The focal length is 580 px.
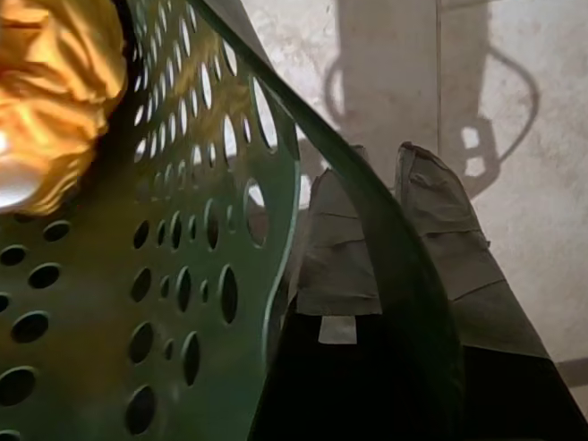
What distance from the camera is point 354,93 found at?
474mm

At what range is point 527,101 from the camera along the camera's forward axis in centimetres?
50.1

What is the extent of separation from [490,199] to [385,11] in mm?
272

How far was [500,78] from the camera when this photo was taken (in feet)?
1.563

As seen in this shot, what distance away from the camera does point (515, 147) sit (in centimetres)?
54.7

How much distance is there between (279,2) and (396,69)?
11.1cm

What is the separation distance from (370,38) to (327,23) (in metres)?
0.037

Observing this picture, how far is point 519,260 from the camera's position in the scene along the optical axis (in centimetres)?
69.3

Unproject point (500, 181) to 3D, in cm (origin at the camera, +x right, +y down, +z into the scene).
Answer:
(21.4, -4.1, 58.6)

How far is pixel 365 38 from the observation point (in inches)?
17.02

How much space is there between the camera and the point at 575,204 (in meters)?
0.623

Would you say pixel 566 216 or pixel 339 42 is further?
pixel 566 216

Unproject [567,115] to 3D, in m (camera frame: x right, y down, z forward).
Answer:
(0.257, -0.098, 0.521)

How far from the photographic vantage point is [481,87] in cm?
48.3

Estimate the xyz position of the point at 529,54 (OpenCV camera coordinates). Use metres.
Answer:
(0.195, -0.138, 0.460)

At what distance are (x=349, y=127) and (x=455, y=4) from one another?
13.8 cm

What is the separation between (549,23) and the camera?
1.433 feet

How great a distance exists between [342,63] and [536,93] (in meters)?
0.183

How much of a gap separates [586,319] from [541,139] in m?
0.378
